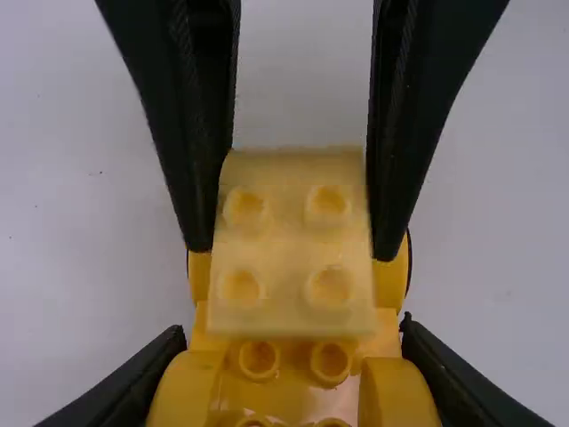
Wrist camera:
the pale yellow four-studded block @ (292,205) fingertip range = 4.0 cm
